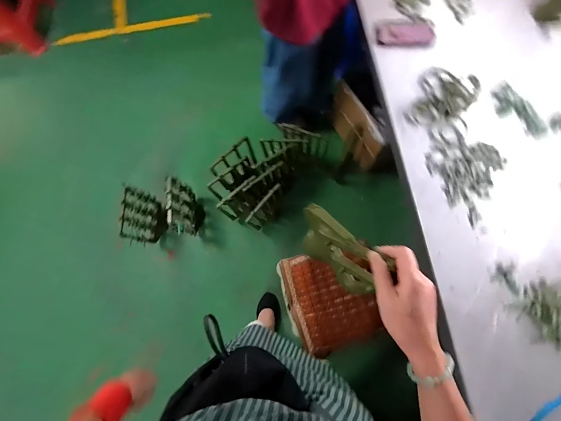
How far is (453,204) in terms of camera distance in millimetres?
728

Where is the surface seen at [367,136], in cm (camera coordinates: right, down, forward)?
(36.4, -31.1, 125.5)

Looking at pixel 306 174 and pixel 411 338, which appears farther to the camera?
pixel 306 174

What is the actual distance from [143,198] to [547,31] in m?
1.490

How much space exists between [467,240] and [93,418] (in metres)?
0.812

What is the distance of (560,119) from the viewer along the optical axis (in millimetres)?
748

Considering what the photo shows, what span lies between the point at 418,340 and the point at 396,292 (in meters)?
0.058

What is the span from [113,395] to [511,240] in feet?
2.962

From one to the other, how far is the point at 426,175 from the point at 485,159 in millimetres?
152

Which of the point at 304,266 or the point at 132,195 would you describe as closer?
the point at 304,266

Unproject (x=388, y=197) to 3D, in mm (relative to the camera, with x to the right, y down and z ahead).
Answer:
(485, -60, 1350)

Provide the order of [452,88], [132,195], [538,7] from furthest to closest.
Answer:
[132,195] > [538,7] > [452,88]

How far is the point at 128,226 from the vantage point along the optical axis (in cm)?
127.9

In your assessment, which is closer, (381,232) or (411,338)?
(411,338)

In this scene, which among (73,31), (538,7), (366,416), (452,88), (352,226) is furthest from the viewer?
(73,31)

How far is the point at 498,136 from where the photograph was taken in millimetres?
777

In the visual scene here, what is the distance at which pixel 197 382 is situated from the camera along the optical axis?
1.713 feet

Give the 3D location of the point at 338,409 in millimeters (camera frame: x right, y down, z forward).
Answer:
(100, 341, 516)

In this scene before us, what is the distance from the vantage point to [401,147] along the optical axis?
0.756 meters

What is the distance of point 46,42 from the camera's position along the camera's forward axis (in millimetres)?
1756

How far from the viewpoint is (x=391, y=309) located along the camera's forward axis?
372 mm

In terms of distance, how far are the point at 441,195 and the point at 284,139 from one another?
2.372ft

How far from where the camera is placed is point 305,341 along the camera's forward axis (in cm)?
90.3
